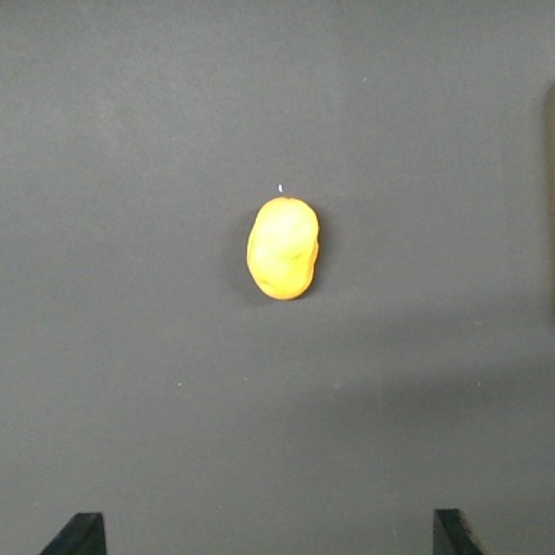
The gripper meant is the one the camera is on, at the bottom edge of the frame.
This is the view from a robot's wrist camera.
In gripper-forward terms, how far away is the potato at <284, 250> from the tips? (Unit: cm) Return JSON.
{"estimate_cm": 33.0}
